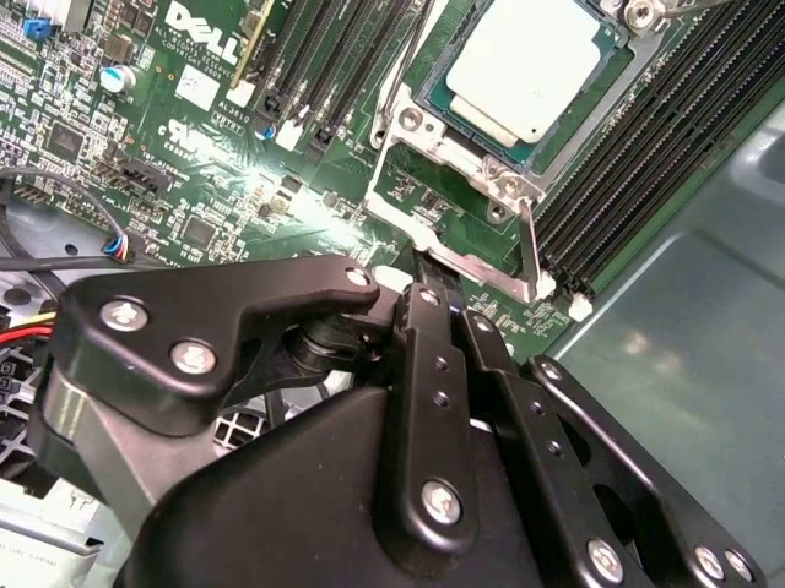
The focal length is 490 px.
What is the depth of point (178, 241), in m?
0.205
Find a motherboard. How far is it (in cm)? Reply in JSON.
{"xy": [513, 140], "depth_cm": 17.9}
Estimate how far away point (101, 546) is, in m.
0.175
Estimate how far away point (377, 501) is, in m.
0.067
